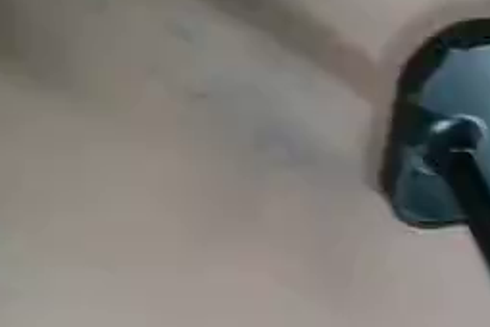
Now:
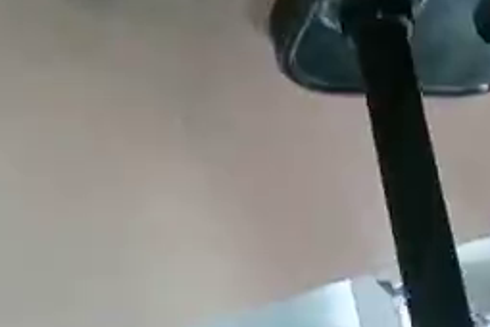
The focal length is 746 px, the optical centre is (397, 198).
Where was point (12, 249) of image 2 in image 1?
out of view
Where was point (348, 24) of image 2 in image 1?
[437, 168]
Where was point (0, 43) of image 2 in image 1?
[203, 232]
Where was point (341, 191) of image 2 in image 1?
out of view
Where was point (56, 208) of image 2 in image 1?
out of view
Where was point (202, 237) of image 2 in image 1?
out of view
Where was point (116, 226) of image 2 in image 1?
out of view
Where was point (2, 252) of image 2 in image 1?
out of view
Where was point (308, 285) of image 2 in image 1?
out of view
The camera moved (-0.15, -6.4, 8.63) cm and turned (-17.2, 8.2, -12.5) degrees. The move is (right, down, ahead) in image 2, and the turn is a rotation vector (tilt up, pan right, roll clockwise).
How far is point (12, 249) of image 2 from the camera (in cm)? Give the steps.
Same point in image 1: out of view, so can't triangulate
Depth ≈ 42.8 cm
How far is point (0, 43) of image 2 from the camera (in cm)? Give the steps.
Same point in image 1: (203, 232)
Lens distortion: small
With the camera's turn undone = (203, 232) rotated by (17.2, -8.2, 12.5) degrees = (96, -59)
Parallax in y = -59 - 43 = -102 px
Pixels from centre = -59 - 198 = -257 px
Depth = (focal length × move down - pixels from centre × move ahead) / parallax = (746 × (-6.4) - (-257) × 8.63) / (-102) = (-4774.4 - (-2217.91)) / (-102) = -2556.49 / (-102) = 25.1 cm
